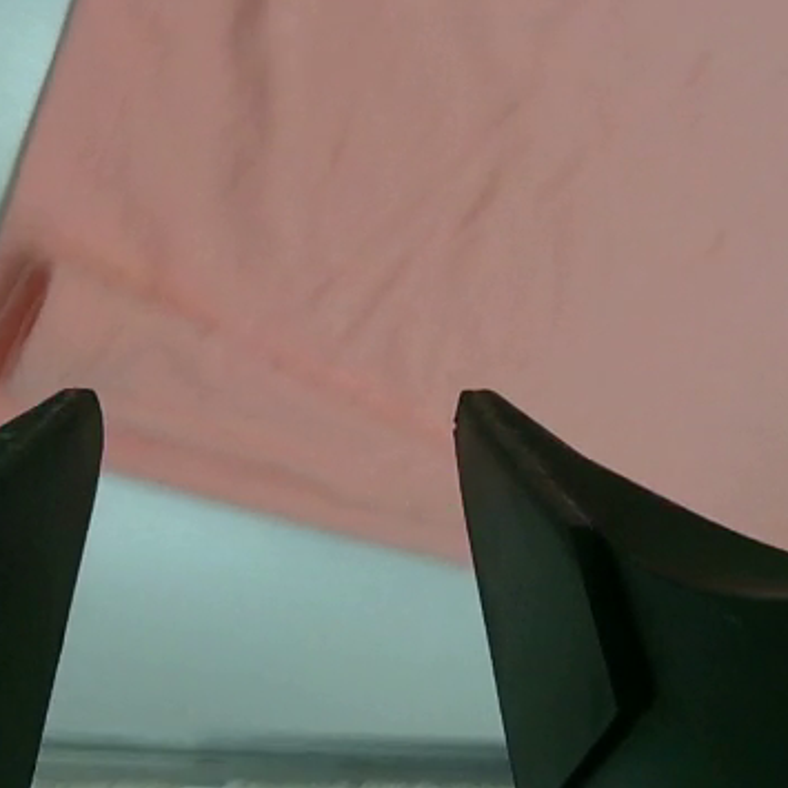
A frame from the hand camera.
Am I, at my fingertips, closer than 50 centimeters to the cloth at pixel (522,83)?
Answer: Yes
